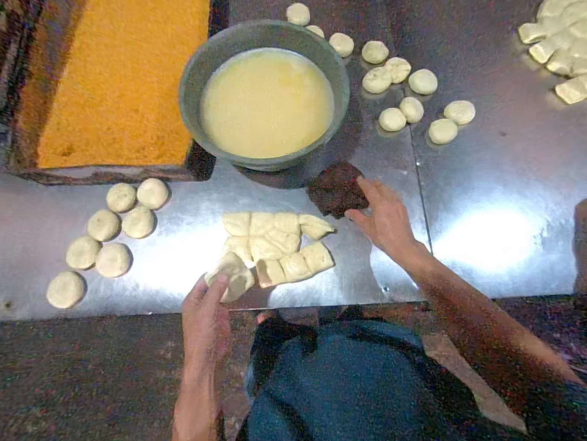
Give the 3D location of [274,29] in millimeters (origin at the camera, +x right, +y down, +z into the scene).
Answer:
(-36, -371, 513)

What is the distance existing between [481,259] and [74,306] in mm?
769

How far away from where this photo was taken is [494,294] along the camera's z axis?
0.483 metres

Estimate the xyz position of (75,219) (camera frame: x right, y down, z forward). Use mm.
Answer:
(-562, -3, 684)

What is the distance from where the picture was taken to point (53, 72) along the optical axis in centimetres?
58.7

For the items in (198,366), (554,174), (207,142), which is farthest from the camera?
(554,174)

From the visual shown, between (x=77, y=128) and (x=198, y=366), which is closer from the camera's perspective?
(x=198, y=366)

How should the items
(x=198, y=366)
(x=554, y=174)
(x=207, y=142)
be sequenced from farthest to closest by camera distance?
(x=554, y=174)
(x=207, y=142)
(x=198, y=366)

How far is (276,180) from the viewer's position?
52.8 cm

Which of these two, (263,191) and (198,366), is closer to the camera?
(198,366)

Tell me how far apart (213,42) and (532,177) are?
0.686m

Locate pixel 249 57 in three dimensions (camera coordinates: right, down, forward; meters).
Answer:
(-0.088, -0.324, 0.525)

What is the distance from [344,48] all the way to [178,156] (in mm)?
442

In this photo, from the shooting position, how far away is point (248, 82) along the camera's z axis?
1.743 feet

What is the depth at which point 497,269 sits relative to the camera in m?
0.496

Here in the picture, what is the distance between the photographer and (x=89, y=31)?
62.1 centimetres

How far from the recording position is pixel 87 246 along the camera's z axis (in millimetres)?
503

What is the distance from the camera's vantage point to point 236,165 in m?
0.514

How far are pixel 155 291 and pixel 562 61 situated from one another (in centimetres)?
99.3

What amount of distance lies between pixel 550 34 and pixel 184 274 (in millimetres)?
971

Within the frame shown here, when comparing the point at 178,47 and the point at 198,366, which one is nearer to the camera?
the point at 198,366

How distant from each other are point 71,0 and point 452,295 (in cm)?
102.7

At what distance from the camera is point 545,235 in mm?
508
